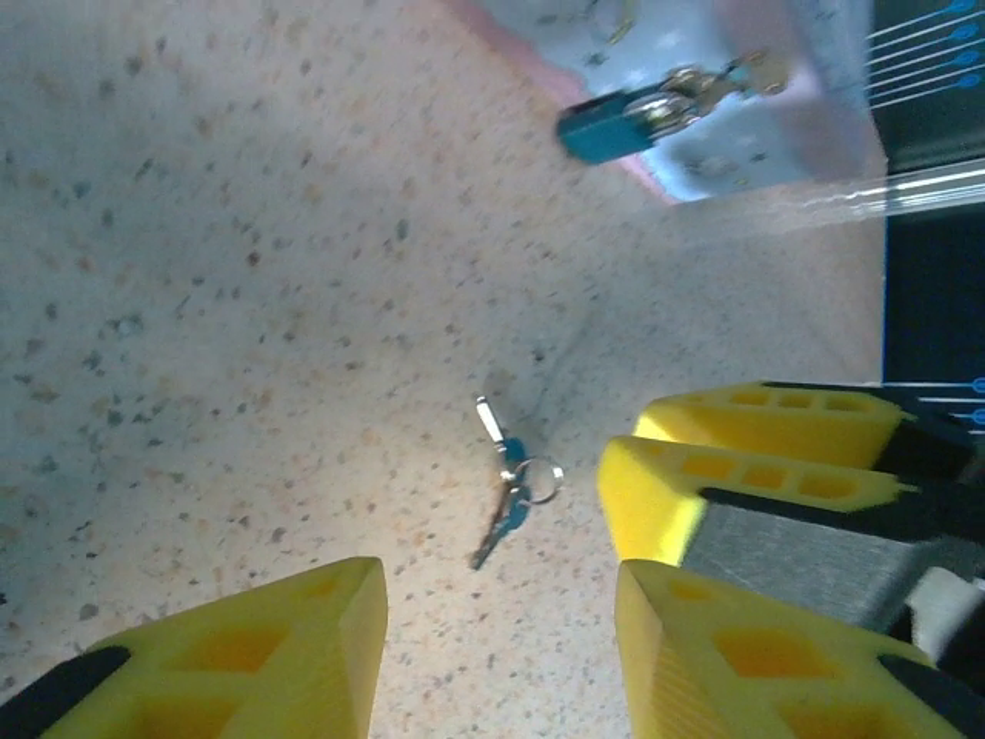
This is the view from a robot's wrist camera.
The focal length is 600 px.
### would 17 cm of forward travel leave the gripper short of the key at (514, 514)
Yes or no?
No.

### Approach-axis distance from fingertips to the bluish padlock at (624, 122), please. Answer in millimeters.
137 mm or so.

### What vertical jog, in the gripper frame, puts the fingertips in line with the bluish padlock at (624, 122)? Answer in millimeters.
Move the gripper 56 mm up.

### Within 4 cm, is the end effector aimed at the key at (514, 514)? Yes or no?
No.

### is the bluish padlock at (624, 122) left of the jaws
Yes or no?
No.

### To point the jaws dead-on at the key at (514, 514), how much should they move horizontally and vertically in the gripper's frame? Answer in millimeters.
Shift 4 mm right and 50 mm down.

